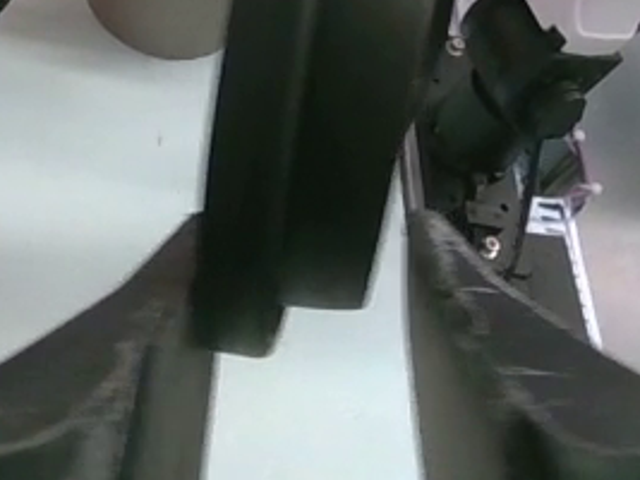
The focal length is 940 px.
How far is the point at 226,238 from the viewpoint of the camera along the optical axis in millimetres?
105

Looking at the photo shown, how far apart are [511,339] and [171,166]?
0.476 metres

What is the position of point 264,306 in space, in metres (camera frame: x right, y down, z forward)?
(-0.006, 0.007, 0.111)

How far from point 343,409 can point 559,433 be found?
18.22 inches

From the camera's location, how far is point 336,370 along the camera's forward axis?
536 millimetres

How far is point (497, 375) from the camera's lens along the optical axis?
0.087 metres

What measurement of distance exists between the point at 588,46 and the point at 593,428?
47.7cm

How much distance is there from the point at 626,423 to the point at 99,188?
1.584 feet

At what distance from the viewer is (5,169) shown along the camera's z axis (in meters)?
0.512

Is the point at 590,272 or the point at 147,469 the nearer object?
the point at 147,469

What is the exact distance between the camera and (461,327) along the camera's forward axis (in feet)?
0.329

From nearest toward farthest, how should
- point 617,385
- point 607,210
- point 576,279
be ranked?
point 617,385, point 576,279, point 607,210

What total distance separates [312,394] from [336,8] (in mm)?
434

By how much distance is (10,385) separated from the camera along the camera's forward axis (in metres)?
0.085

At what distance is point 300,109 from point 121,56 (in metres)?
0.505

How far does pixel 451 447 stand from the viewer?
0.105m

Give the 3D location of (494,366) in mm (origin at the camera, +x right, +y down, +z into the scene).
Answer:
(16, 11, 89)

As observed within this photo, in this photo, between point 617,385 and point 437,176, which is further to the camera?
point 437,176

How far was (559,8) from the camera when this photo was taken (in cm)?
50.7

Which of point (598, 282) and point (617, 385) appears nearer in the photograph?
point (617, 385)

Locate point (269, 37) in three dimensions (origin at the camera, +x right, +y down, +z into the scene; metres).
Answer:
(-0.005, -0.021, 0.097)

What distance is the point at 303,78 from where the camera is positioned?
3.93 inches

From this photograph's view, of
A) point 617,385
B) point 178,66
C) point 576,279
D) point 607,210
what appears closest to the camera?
point 617,385
